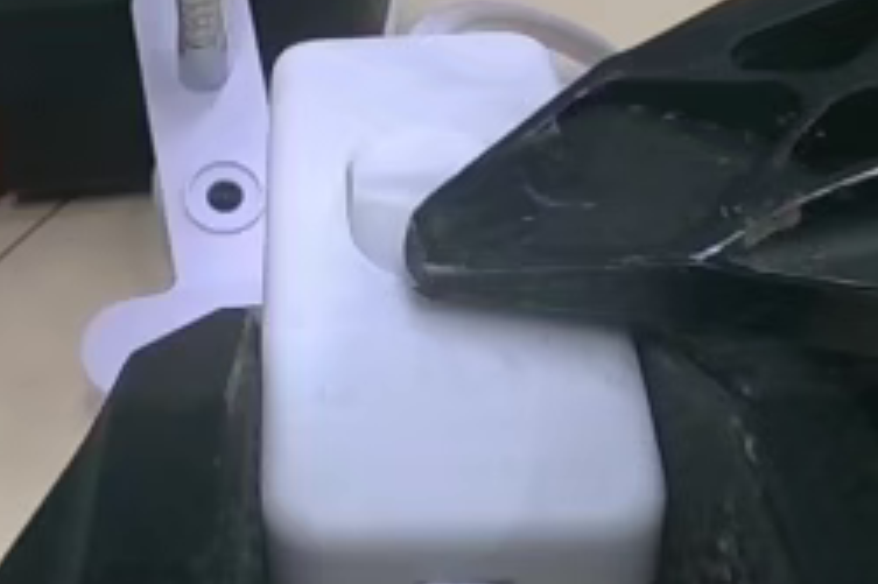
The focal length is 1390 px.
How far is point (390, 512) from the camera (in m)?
0.08
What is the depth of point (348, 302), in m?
0.09
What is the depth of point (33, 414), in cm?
30.3
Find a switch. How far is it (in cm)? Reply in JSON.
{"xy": [445, 323], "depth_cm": 8.8}
